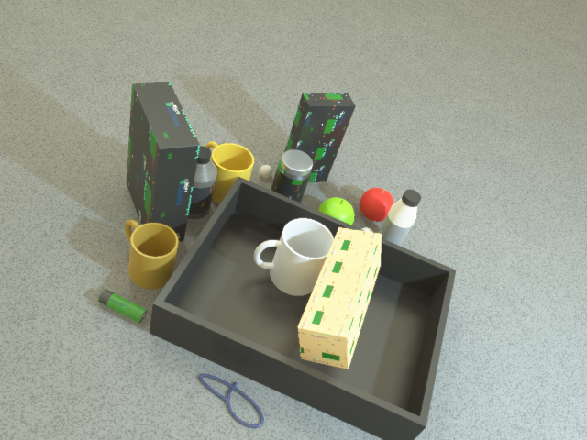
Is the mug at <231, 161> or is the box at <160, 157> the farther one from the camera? mug
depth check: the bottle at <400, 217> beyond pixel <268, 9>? Nope
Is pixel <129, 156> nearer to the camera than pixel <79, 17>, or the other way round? pixel <129, 156>
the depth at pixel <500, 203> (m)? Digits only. 1.278
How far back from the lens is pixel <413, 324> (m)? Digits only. 0.993
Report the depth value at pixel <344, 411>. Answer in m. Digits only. 0.829
